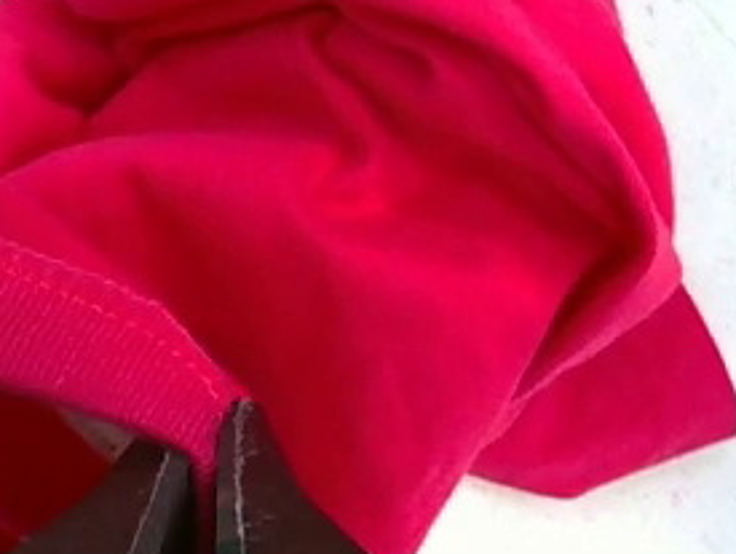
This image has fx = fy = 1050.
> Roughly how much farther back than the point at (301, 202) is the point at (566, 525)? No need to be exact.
about 11 centimetres
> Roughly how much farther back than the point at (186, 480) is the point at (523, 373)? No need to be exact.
about 8 centimetres
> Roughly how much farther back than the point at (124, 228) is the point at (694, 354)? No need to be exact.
about 10 centimetres
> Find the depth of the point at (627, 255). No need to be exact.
about 18 centimetres
